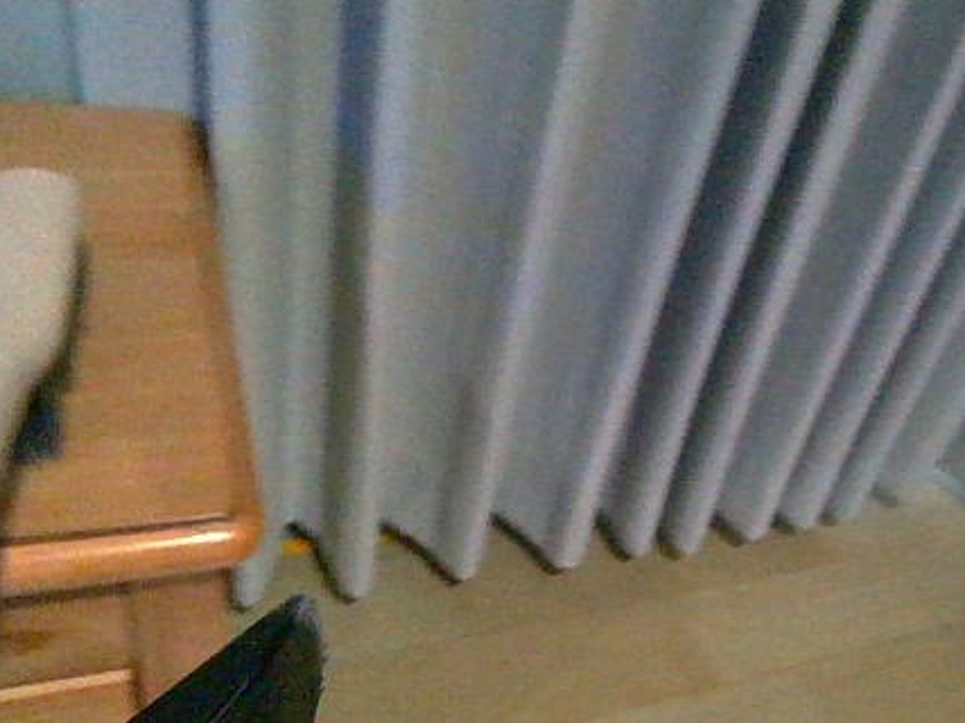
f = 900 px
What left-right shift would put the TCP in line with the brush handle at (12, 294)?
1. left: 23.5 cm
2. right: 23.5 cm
1. left: 23.5 cm
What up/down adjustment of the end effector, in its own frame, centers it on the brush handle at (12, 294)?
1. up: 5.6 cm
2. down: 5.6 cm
2. down: 5.6 cm
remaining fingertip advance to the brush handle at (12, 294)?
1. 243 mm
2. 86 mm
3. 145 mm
1. 243 mm
